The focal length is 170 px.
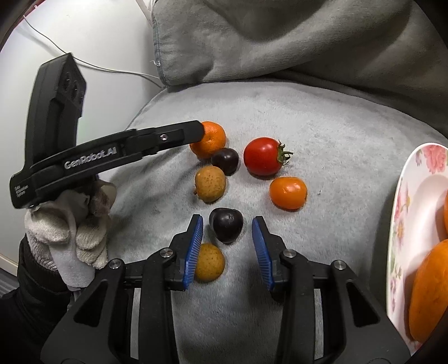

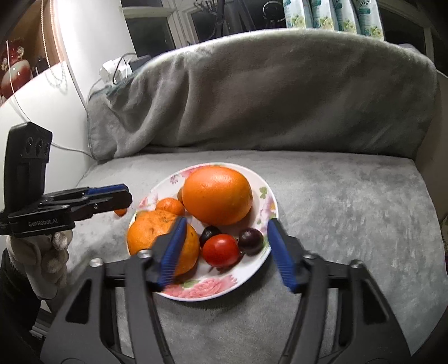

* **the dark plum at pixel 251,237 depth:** 13.8 cm.
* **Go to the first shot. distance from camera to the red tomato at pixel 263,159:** 12.9 cm.
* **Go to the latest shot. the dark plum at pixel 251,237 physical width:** 2.3 cm.
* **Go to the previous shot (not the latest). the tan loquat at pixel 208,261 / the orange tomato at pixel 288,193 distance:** 7.0 cm.
